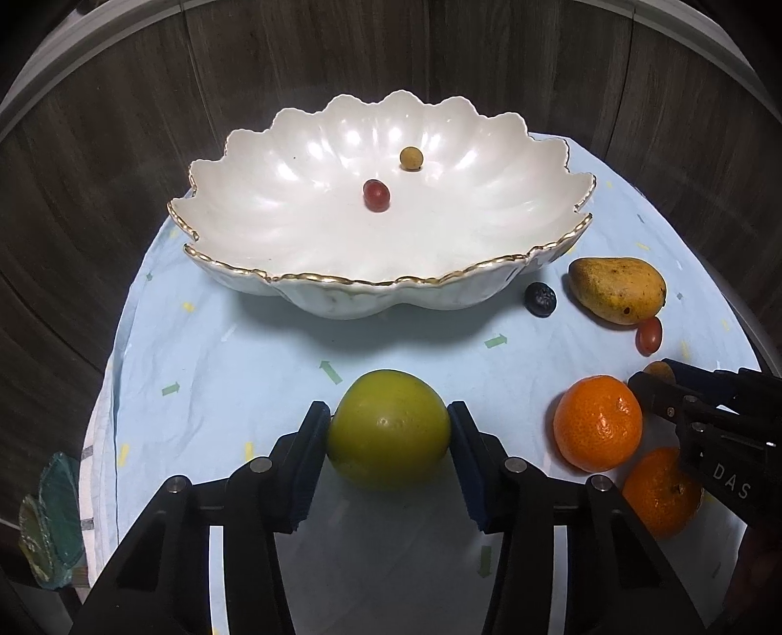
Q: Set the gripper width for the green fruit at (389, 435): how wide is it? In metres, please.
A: 0.040
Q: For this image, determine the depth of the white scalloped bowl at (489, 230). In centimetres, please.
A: 19.6
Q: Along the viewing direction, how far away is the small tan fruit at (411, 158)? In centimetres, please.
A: 23.6
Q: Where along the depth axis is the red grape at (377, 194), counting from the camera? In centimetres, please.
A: 20.4
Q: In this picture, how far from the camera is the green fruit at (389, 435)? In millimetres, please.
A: 89
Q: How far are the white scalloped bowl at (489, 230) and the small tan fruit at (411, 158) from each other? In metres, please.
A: 0.106
